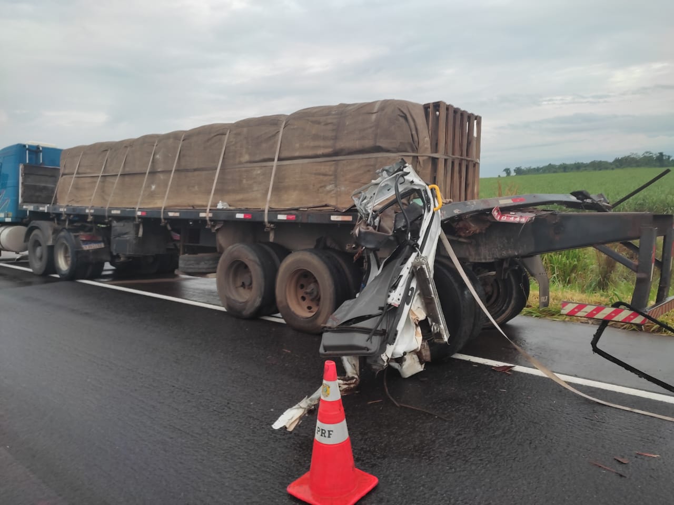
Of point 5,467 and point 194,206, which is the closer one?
point 5,467

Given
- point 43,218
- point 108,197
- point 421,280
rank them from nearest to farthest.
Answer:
1. point 421,280
2. point 108,197
3. point 43,218

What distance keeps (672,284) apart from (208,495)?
882 centimetres

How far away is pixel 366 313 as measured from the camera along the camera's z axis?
14.5 ft

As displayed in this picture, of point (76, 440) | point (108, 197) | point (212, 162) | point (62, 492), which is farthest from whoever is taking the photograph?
point (108, 197)

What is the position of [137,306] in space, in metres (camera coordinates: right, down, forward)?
(-3.21, 0.87, 8.31)

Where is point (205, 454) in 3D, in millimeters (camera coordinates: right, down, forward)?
(-878, 1353, 3445)

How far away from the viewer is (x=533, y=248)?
509 cm

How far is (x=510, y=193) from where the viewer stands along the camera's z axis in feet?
32.4

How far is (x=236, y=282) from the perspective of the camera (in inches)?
305

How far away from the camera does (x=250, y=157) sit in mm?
7461

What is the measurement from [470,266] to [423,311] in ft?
4.39

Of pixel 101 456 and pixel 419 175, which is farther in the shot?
pixel 419 175

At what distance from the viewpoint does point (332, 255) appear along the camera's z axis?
6492mm

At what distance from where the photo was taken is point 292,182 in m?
6.90

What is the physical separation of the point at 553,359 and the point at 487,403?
5.13 ft

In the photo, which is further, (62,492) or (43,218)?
(43,218)

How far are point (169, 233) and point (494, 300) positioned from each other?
6.47 metres

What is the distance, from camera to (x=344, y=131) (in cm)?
632

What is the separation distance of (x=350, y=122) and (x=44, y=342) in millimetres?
4515

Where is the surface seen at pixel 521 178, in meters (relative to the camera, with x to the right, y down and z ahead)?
(18.13, -7.32, 50.66)

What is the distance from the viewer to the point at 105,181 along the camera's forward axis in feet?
34.2

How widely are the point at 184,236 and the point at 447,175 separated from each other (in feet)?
16.7
